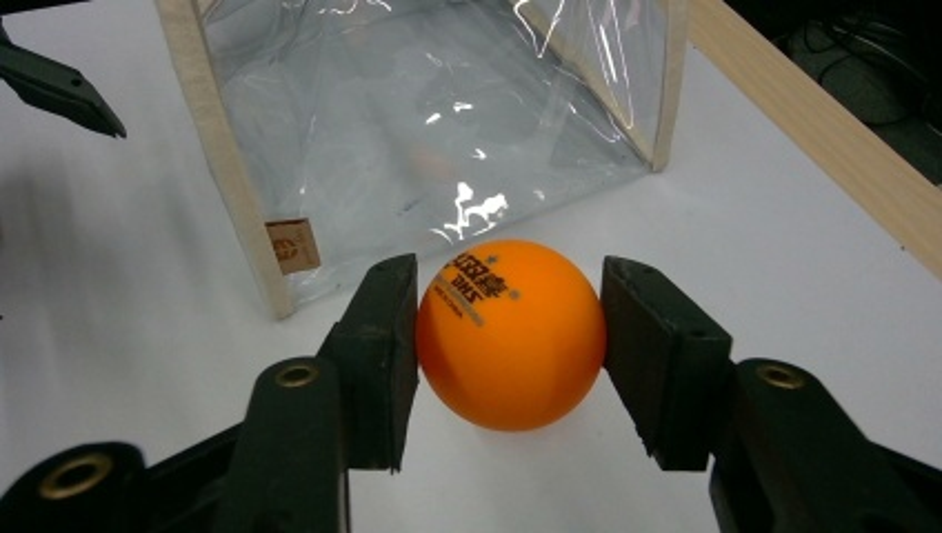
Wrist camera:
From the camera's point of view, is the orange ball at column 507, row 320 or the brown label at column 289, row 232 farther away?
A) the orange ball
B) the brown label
B
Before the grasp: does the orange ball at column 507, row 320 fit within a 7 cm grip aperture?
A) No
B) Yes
B
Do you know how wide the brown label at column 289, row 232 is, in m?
0.017 m
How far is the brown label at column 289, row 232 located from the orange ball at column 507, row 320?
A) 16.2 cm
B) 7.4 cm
A
